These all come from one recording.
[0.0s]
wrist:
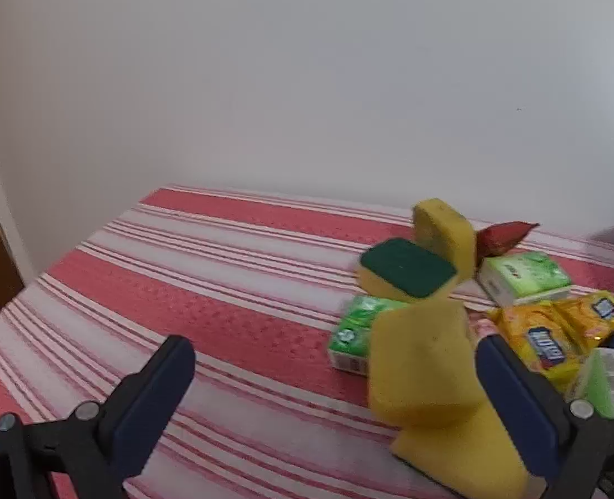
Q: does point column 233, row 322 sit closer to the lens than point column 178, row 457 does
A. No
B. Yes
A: A
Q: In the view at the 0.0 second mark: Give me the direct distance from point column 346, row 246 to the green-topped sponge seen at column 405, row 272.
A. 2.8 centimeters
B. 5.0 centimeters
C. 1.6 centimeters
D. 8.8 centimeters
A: D
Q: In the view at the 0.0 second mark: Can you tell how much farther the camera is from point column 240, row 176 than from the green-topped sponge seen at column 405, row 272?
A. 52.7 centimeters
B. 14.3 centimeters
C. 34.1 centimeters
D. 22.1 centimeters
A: D
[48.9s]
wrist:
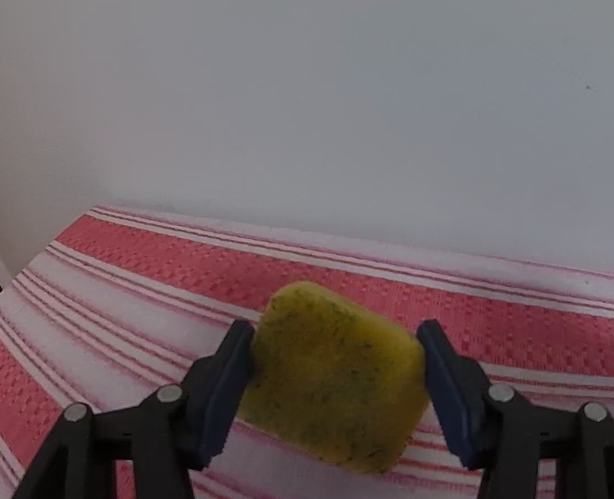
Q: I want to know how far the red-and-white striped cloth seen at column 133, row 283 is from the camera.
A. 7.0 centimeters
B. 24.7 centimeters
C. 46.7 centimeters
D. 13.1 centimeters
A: B
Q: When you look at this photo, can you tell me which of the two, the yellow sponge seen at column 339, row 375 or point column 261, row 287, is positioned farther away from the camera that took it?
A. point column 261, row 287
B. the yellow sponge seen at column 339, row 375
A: A
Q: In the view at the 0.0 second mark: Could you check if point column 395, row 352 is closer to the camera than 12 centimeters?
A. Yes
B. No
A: B
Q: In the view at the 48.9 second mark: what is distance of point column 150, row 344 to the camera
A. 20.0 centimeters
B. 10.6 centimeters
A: A
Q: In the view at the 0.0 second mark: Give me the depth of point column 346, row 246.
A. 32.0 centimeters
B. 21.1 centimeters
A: A
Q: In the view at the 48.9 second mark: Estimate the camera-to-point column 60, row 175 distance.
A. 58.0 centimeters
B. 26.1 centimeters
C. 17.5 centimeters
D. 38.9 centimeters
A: D
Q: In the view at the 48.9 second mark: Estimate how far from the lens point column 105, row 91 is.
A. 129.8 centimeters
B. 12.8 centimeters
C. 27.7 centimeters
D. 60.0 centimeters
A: C
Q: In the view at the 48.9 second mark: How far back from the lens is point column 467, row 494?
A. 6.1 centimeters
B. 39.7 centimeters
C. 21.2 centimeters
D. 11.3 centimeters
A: D
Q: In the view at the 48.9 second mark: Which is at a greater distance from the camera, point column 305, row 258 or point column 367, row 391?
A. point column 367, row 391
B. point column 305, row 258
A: B
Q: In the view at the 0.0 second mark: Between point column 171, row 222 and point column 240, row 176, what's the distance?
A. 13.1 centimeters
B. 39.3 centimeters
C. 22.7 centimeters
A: A
